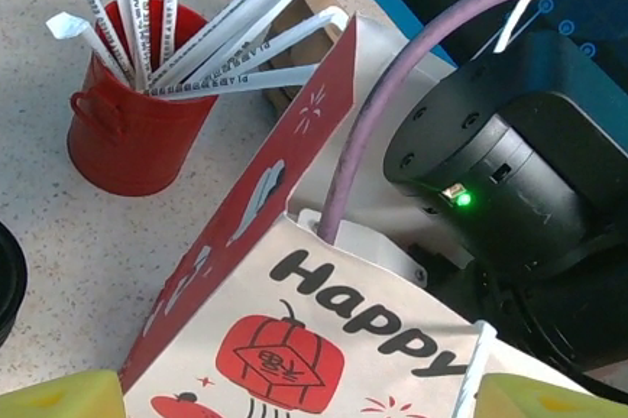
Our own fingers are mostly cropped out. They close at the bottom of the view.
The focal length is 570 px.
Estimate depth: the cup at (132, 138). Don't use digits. fifteen inches
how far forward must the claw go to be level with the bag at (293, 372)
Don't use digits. four inches
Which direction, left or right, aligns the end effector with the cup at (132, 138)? left
